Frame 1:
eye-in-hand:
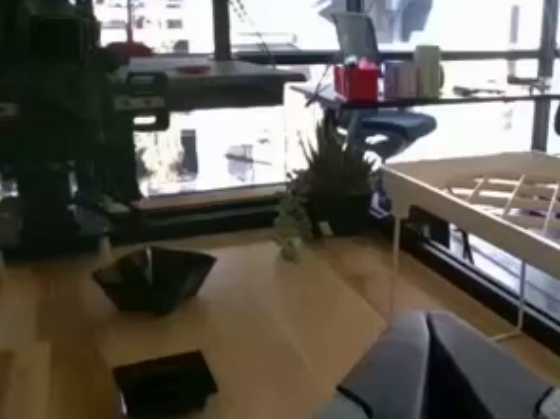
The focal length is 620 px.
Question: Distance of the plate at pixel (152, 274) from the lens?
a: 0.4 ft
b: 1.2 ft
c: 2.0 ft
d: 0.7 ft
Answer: c: 2.0 ft

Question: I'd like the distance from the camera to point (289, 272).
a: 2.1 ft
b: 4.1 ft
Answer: a: 2.1 ft

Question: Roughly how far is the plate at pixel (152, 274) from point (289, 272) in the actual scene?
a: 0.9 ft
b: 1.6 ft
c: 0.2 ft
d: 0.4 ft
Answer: d: 0.4 ft

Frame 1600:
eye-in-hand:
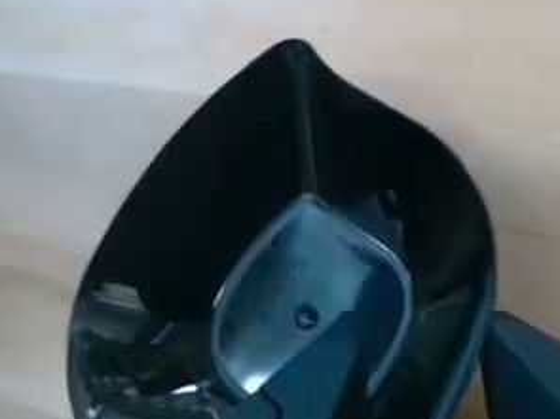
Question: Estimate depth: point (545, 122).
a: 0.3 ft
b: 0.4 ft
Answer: b: 0.4 ft

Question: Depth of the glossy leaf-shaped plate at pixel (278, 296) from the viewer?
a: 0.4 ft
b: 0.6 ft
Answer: a: 0.4 ft

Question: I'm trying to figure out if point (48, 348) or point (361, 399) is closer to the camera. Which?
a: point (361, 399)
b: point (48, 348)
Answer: a: point (361, 399)

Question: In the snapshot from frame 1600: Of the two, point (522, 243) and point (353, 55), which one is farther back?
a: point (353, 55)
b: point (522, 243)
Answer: a: point (353, 55)

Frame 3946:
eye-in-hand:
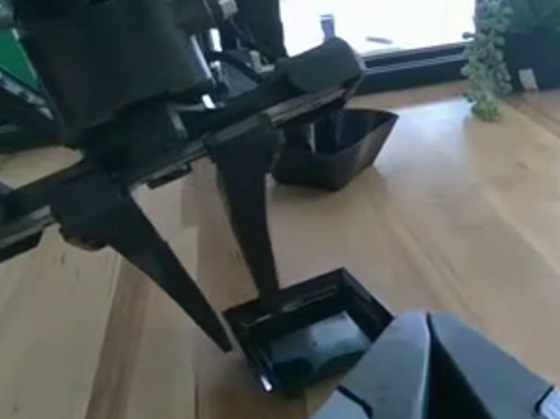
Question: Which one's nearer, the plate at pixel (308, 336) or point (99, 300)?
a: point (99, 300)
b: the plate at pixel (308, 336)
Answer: b: the plate at pixel (308, 336)

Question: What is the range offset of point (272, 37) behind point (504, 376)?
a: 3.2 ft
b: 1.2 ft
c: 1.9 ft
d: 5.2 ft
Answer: a: 3.2 ft

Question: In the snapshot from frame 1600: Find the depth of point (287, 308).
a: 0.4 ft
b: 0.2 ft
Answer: a: 0.4 ft

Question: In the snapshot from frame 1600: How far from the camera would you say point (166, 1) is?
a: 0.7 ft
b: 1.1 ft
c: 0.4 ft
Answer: a: 0.7 ft

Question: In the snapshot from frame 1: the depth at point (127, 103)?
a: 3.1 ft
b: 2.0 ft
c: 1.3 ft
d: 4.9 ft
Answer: b: 2.0 ft

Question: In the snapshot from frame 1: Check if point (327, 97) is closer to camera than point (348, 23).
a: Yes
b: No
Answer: a: Yes

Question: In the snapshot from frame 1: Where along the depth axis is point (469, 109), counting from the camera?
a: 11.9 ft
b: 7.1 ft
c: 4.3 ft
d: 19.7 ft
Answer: a: 11.9 ft

